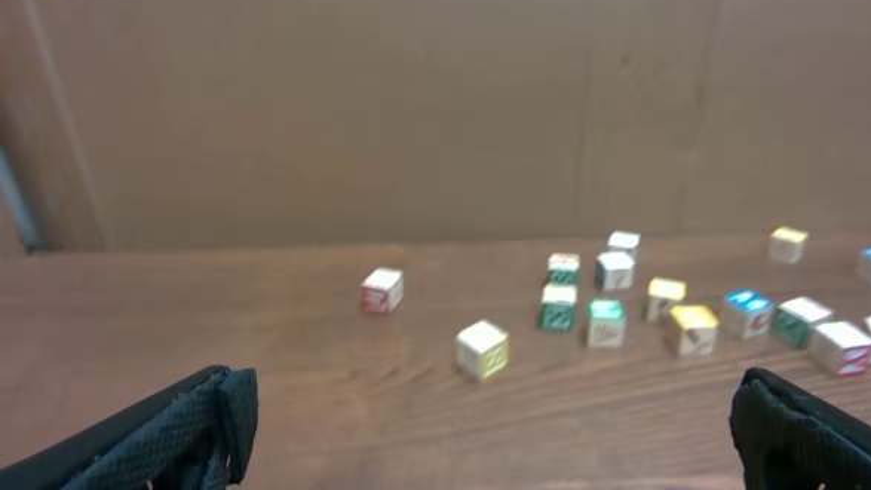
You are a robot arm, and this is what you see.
Let me know if the green-faced cube at (x=803, y=314) or the Y-printed cube at (x=482, y=343) is nearer to the fingertips. Return JSON. -> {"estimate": "Y-printed cube"}
